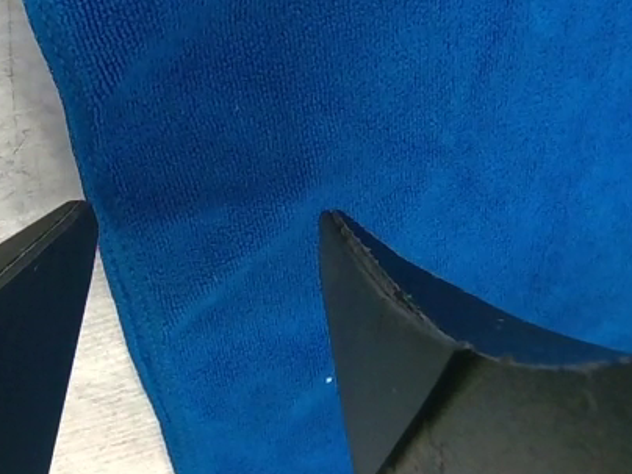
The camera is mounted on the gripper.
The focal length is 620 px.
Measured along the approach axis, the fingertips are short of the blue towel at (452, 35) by 0.043 meters.
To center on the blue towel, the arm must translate right.
